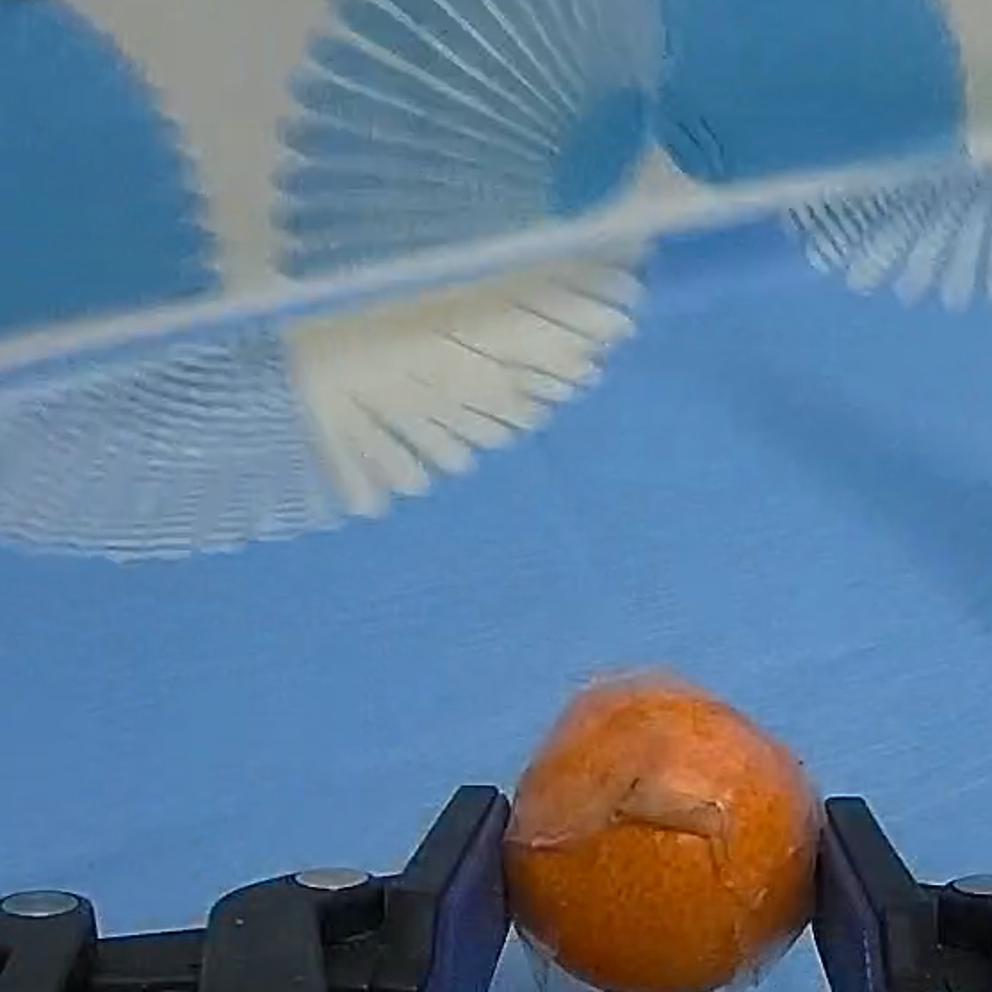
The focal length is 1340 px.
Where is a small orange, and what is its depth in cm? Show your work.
Location: (659, 832)
Edge pixels: (577, 976), (748, 719)
Size in pixels = √((748 - 577)² + (976 - 719)²) = 309 px
True size ≈ 3.0 cm
Distance = focal length × true size / size in pixels = 1340 × 3.0 / 309 = 13.0 cm
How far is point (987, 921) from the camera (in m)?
0.10
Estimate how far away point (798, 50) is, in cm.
48.7
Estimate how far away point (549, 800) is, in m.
0.13
